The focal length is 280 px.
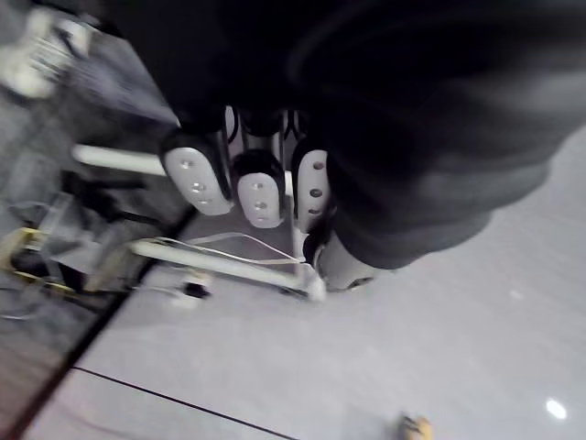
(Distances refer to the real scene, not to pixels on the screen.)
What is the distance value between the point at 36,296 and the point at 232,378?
54.7 cm

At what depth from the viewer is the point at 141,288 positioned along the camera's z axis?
2.935 feet

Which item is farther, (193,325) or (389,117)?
(193,325)

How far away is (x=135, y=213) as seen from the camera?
3.049 feet

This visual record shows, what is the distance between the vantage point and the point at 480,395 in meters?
0.733

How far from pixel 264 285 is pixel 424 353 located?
521 millimetres

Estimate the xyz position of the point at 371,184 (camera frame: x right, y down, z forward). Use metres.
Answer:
(0.021, -0.013, 0.081)

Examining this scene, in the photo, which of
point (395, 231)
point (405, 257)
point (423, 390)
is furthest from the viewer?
point (423, 390)

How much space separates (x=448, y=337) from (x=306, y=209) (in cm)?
91.3

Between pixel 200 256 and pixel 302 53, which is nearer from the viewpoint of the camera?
pixel 302 53

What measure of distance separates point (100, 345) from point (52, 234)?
32.4 cm

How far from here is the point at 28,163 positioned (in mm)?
655

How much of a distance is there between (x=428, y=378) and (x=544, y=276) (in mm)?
633

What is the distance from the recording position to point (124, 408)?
2.225ft

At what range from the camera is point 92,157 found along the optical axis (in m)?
0.710

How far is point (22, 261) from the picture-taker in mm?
644

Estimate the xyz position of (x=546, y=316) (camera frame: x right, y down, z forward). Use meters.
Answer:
(0.794, 0.278, 0.896)

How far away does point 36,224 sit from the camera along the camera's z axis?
2.181ft

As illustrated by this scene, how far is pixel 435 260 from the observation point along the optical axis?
1.036 m

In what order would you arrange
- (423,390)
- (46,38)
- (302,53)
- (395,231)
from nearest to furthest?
(302,53) → (395,231) → (46,38) → (423,390)

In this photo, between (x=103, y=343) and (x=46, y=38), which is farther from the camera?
(x=103, y=343)

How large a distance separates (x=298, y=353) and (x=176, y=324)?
0.367m

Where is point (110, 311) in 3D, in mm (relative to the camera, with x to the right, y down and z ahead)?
(-565, 243, 842)
